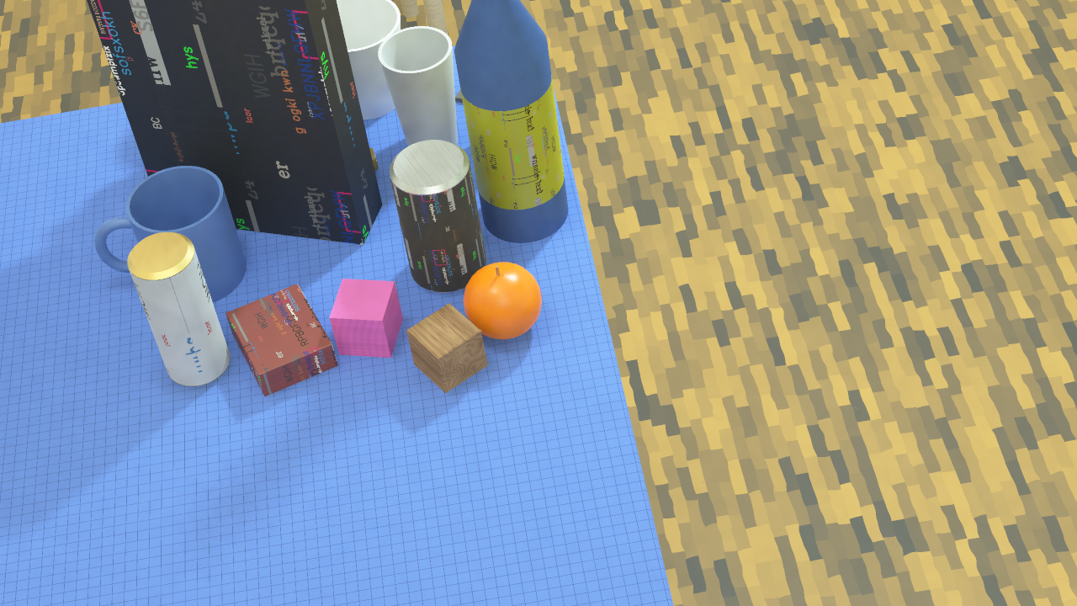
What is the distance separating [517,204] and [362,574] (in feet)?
1.192

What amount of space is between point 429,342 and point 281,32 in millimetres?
273

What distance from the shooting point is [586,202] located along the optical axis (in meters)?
2.833

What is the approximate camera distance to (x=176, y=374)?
149.3cm

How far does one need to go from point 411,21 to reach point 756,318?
3.090 ft

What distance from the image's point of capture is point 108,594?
136.6cm

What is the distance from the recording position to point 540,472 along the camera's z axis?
55.29 inches

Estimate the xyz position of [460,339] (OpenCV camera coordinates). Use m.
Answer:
(-0.062, 0.029, 1.451)

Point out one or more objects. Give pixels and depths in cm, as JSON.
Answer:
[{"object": "mug", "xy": [181, 208], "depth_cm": 159.2}, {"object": "block", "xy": [447, 348], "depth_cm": 144.6}]

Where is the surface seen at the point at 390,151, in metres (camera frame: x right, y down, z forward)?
(-0.137, -0.141, 1.685)

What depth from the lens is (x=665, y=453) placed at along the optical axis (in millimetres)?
2472

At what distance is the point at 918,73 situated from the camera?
116.66 inches

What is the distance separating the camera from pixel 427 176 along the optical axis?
1471 mm

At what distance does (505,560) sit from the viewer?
1350 mm

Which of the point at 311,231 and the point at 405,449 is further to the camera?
the point at 311,231

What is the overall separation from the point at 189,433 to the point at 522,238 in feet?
1.085
